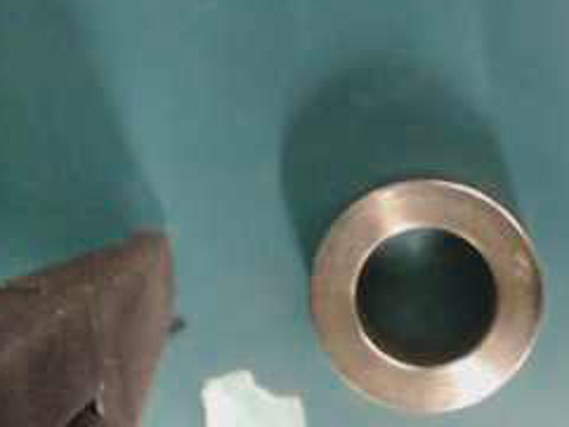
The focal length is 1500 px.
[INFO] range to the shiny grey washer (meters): 0.149
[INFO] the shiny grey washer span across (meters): 0.023
